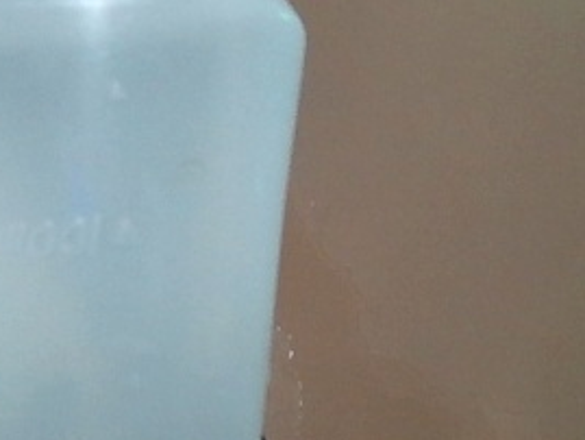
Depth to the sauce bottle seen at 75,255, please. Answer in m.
Looks like 0.110 metres.
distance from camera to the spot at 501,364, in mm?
About 381 millimetres.
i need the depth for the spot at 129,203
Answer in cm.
Close to 11.0 centimetres.
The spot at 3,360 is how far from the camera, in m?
That's 0.112 metres.
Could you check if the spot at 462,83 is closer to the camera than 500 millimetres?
yes
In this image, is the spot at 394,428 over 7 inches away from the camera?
yes
